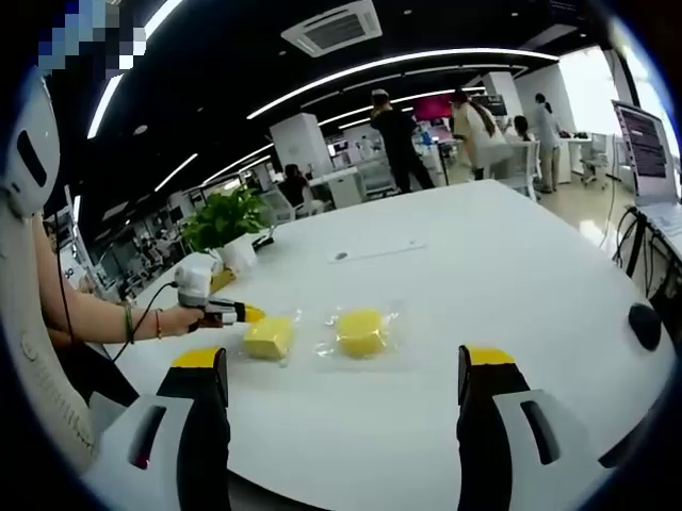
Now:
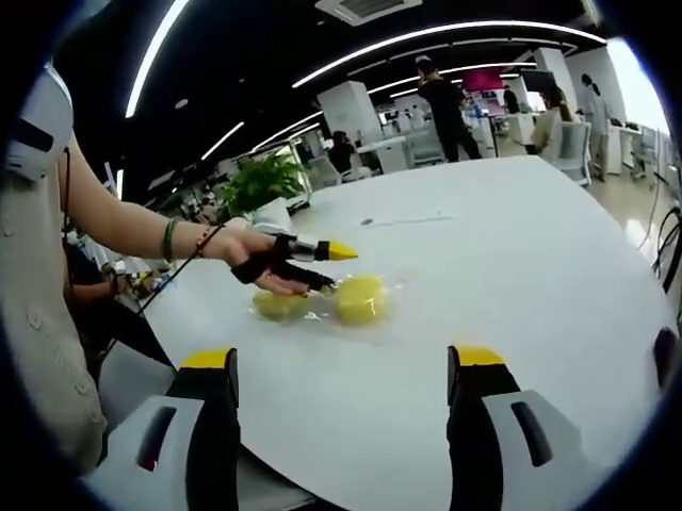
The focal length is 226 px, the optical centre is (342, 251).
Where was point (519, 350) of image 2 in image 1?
[517, 349]
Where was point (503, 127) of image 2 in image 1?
[451, 152]
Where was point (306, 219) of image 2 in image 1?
[272, 256]
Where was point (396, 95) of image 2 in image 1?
[346, 126]
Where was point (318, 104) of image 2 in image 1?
[270, 137]
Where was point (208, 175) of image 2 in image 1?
[160, 207]
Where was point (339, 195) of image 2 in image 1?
[304, 229]
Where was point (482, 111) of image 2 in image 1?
[432, 138]
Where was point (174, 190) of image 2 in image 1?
[127, 221]
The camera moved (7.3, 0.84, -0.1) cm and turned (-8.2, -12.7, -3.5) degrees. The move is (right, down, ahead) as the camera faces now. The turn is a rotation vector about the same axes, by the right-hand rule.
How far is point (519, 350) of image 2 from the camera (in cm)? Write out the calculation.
In image 1: (517, 349)
Lens distortion: too large to triangulate
Depth by eye ≈ 17.8 cm
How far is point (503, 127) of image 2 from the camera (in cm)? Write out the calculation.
In image 1: (451, 152)
Lens distortion: too large to triangulate
Depth by eye ≈ 374.0 cm
